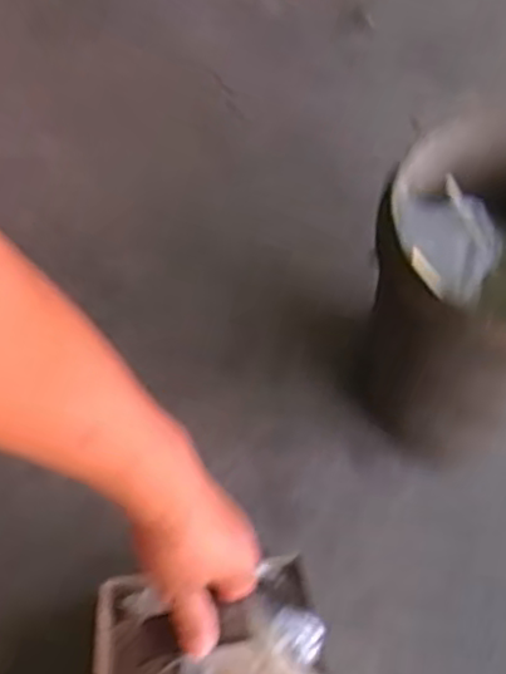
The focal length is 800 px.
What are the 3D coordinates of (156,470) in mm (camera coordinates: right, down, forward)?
(-50, 70, 422)

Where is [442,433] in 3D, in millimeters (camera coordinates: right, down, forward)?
(249, 127, 1027)

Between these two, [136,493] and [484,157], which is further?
[484,157]

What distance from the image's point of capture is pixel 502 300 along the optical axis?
95.6 cm

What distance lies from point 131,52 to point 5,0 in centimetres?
25.3

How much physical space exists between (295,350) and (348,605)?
0.41 m

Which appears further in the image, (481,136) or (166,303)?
(166,303)

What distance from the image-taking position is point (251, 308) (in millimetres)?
1293

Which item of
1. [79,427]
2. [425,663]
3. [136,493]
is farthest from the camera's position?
[425,663]

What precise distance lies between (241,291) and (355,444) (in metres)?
0.35

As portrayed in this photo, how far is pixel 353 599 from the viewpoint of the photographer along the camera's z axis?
38.51 inches

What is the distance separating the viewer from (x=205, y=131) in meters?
1.48

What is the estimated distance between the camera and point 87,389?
0.38 m

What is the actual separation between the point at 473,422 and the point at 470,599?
22.2 cm

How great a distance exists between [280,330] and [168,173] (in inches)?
15.09

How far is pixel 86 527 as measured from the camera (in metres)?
1.02

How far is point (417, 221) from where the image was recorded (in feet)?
3.10

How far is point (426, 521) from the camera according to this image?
3.347ft

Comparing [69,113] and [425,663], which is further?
[69,113]

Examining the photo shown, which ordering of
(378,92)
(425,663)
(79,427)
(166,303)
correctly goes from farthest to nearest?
1. (378,92)
2. (166,303)
3. (425,663)
4. (79,427)

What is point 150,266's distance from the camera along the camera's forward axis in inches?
52.78

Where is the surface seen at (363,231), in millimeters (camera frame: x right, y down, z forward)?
(185, -174, 1337)

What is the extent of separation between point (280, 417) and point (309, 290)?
0.801ft
